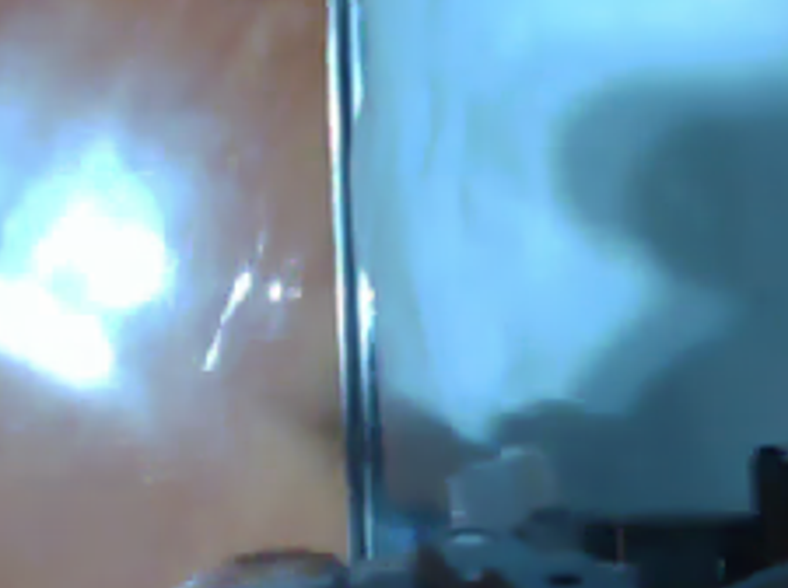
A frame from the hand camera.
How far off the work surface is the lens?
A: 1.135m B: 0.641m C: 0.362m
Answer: C
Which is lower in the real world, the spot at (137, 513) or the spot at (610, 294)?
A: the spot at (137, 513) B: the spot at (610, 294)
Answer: A
